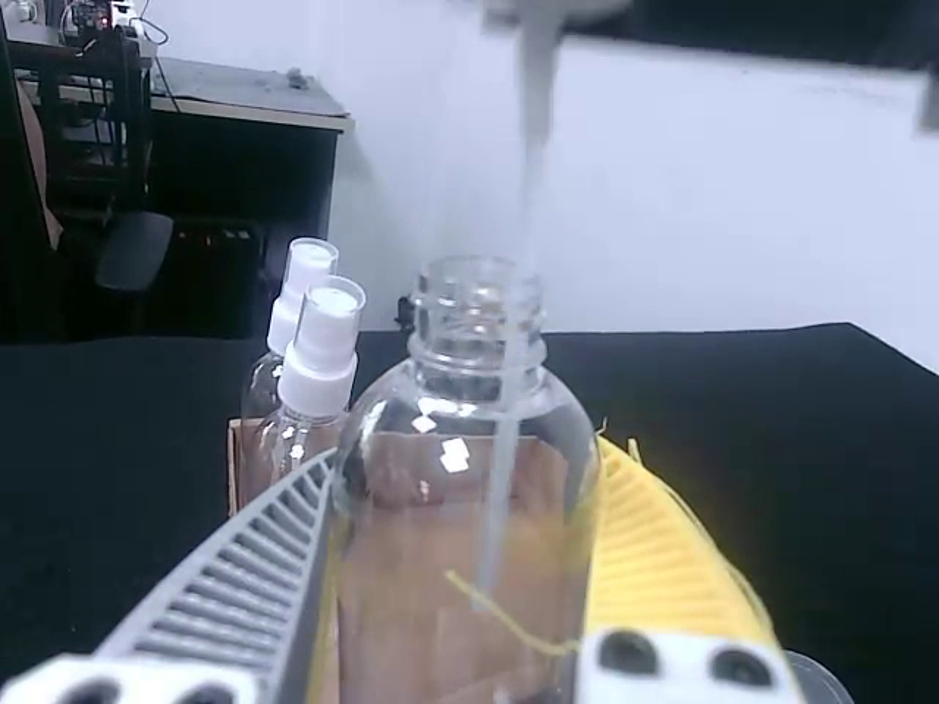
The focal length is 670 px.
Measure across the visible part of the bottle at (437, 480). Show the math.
True span ≈ 4.1 cm
Endpoints: (336, 480), (596, 480)
Span in pixels = 596 - 336 = 260 px
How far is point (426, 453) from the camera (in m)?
0.098
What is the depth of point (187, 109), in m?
1.661
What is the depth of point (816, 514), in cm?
41.6
